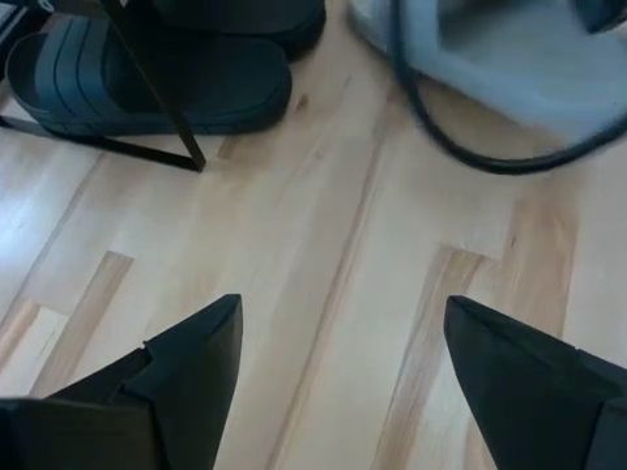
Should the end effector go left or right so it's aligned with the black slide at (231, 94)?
left
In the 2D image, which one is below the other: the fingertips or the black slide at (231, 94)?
the fingertips
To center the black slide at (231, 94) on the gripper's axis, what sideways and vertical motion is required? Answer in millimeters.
left by 67 millimeters / up by 49 millimeters
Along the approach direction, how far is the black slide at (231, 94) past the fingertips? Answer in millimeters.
237 millimeters
